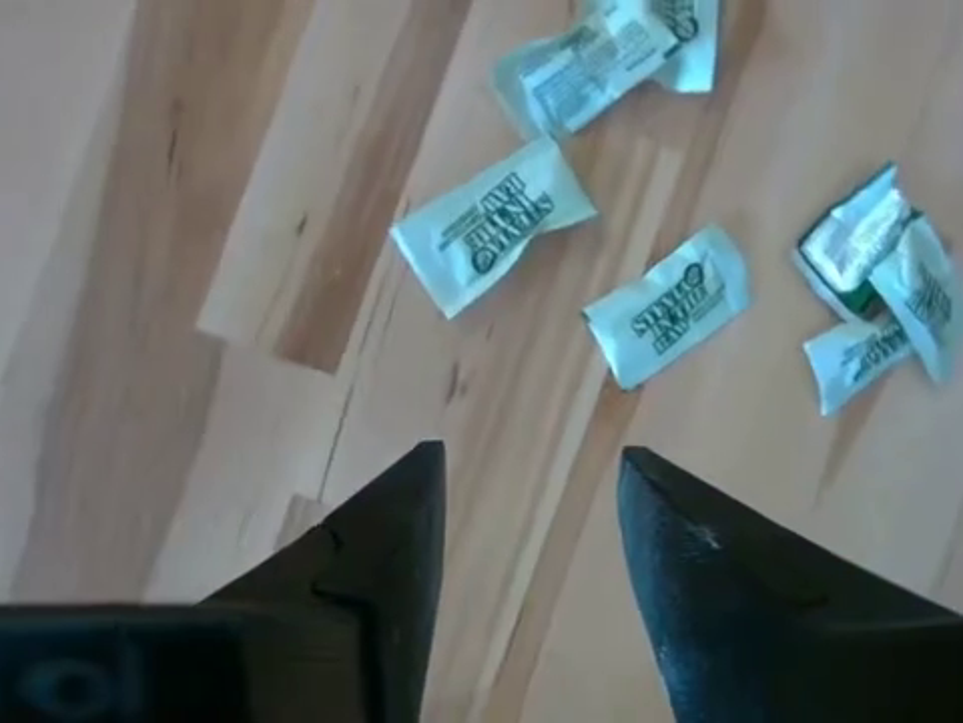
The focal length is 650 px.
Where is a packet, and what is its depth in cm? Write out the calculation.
Location: (462, 239)
Endpoints: (418, 274), (572, 171)
Size in pixels = sqrt((572 - 418)^2 + (274 - 171)^2) = 185 px
Actual size ≈ 6.1 cm
Distance from the camera = focal length * actual size / size in pixels = 650 * 6.1 / 185 = 21.4 cm
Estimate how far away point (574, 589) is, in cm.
23.3
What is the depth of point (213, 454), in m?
0.198
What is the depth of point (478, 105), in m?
0.208
